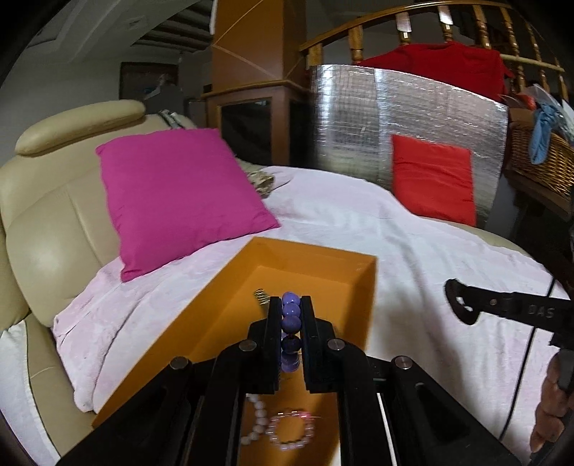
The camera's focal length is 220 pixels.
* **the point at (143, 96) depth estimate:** 113.2 in.
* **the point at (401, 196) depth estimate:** 29.5 in.
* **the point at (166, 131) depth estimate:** 17.9 in.
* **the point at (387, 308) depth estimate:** 11.7 in.
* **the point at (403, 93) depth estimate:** 28.0 in.
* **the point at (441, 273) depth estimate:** 14.0 in.
